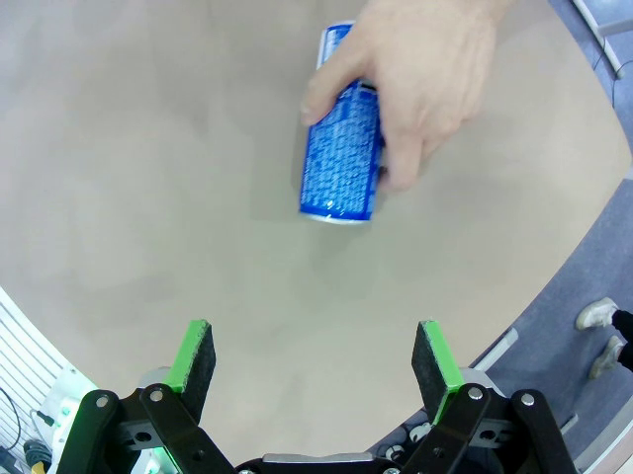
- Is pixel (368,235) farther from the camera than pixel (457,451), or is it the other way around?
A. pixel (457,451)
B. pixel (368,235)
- B
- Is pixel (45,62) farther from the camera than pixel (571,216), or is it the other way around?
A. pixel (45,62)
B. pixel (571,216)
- B
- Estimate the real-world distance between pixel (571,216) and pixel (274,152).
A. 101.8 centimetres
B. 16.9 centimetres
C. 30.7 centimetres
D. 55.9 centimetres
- C
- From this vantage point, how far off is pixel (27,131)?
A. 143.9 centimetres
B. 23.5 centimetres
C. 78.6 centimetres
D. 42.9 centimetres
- B
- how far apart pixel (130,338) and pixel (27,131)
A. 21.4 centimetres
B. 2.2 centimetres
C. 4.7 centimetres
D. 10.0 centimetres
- A
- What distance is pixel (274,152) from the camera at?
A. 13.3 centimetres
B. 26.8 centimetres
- B
